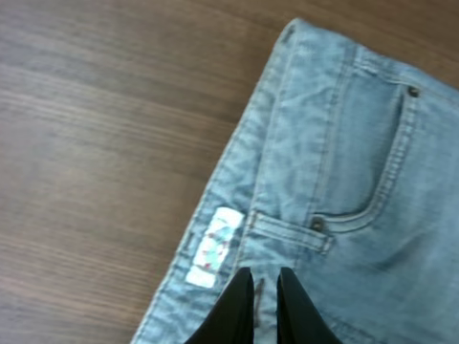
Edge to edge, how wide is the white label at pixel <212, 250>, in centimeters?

1.8 centimeters

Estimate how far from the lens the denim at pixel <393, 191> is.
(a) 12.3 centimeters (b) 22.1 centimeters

(b) 22.1 centimeters

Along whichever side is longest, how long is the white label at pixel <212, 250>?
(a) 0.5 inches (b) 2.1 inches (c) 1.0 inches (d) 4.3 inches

(b) 2.1 inches

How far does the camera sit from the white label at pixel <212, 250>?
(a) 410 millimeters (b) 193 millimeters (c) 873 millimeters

(b) 193 millimeters

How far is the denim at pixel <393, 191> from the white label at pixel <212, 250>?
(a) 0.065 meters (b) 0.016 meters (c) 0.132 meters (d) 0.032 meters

(c) 0.132 meters

